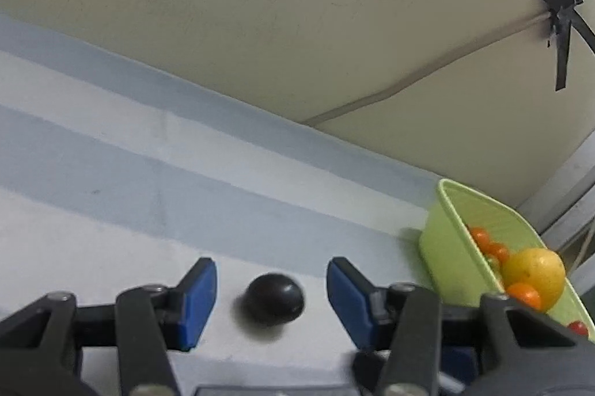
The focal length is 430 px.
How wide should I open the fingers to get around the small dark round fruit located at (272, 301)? 30 mm wide.
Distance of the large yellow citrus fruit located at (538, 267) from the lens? 310 mm or so.
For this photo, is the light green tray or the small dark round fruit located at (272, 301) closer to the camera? the small dark round fruit
